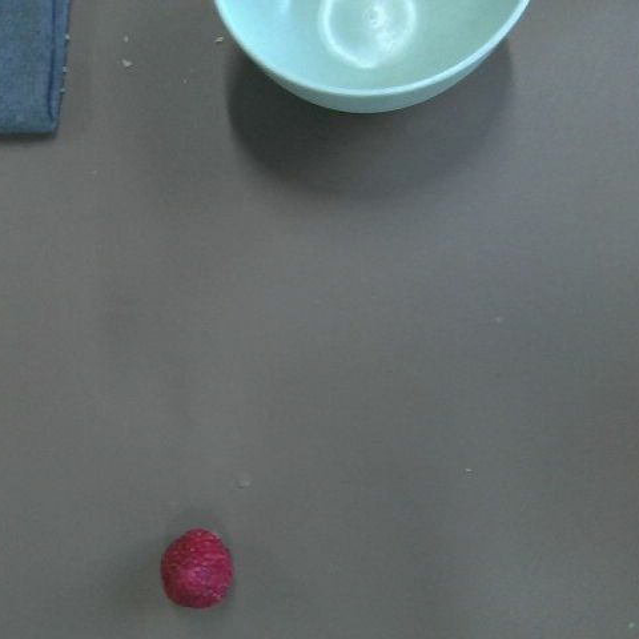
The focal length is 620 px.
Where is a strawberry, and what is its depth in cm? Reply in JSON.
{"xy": [196, 569], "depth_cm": 25.2}
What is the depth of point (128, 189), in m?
0.309
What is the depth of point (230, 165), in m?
0.302
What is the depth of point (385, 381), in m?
0.280
